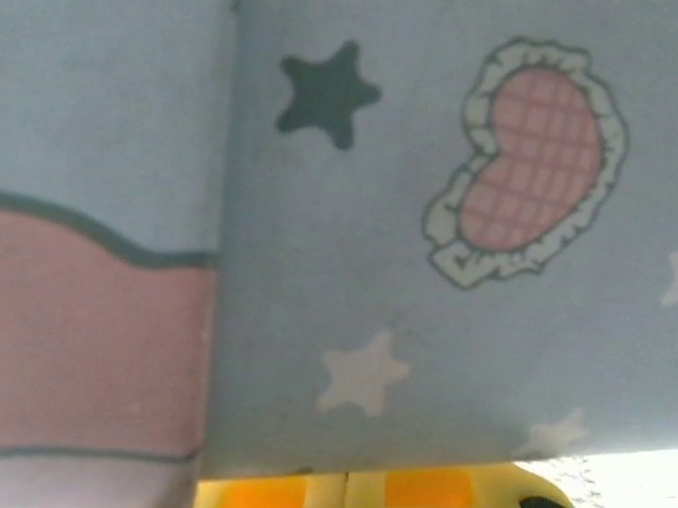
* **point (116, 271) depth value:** 4.7 cm
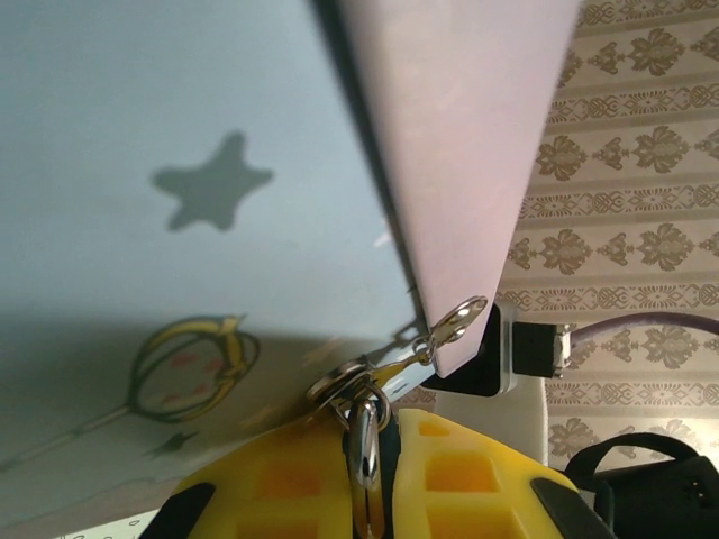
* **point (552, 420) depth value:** 65.3 cm
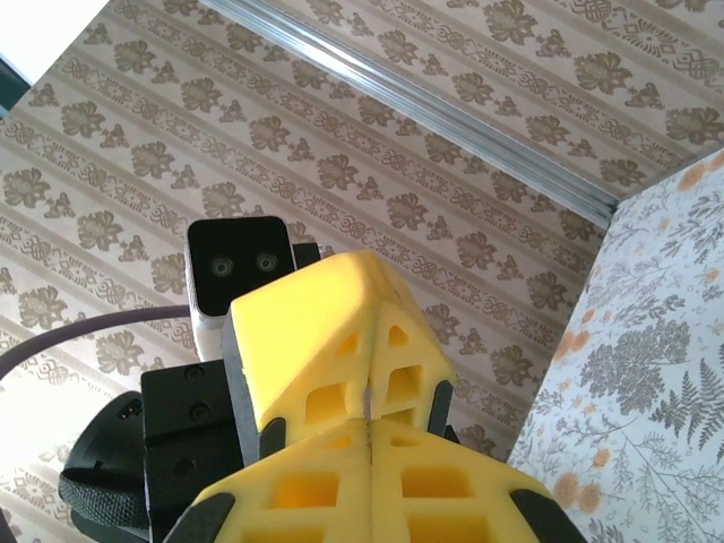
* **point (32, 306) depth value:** 66.4 cm
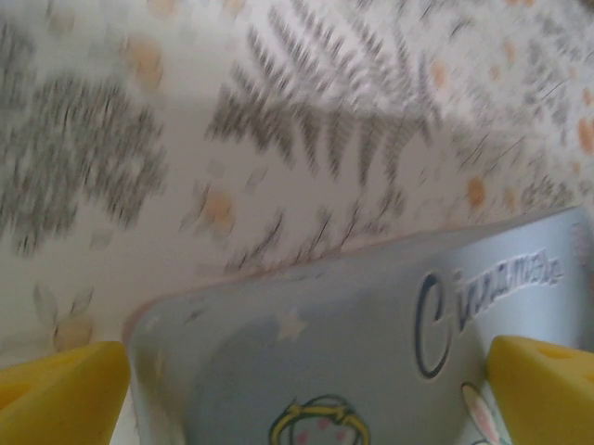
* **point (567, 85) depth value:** 36.7 cm
